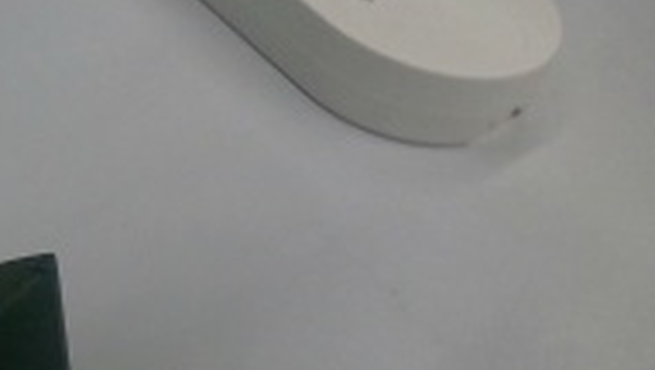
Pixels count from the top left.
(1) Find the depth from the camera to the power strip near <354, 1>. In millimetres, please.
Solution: The depth is 239 millimetres.
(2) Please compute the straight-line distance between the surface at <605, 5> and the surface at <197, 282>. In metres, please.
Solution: Best guess: 0.250 metres.
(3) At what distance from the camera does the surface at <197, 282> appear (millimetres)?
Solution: Depth: 188 millimetres.
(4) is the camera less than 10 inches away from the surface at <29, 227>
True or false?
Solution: true
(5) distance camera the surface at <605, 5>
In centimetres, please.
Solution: About 34.4 centimetres.
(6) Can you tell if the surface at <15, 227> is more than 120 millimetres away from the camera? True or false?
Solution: true
